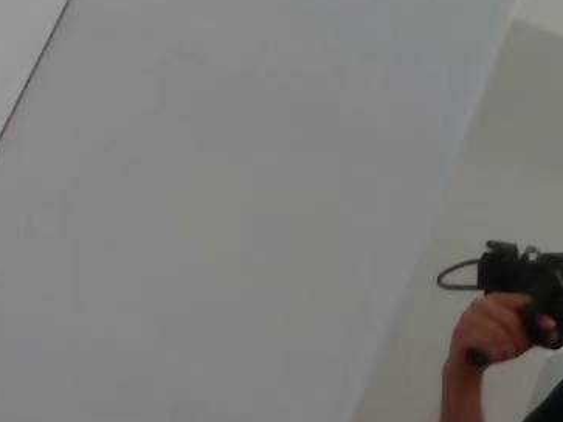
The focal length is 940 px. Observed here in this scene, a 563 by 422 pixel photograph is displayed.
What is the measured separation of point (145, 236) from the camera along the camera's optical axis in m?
0.810

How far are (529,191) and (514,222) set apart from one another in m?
0.051

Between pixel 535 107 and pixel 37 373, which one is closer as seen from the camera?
pixel 37 373

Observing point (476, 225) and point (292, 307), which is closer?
point (292, 307)

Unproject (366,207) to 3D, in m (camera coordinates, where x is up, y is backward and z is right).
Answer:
(0.003, -0.835, 0.075)

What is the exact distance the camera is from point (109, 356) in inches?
30.73

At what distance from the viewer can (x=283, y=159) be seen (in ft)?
2.750

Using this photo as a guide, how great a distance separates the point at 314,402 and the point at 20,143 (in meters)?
0.338

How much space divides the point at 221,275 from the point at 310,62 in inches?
8.31

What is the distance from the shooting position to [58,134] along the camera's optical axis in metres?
0.825

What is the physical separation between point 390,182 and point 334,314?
5.06 inches

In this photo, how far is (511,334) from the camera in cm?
92.8

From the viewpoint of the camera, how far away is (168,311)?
795 mm

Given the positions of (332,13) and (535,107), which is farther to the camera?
(535,107)

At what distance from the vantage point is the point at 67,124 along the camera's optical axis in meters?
0.828

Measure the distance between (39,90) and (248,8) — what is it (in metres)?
0.202

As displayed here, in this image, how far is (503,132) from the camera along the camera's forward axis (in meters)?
1.433

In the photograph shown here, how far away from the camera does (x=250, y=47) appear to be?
861 mm

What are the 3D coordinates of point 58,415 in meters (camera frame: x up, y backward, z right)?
(-0.168, -0.764, -0.184)

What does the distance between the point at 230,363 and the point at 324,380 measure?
0.081 meters

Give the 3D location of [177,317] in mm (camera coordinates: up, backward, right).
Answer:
(-90, -795, -88)
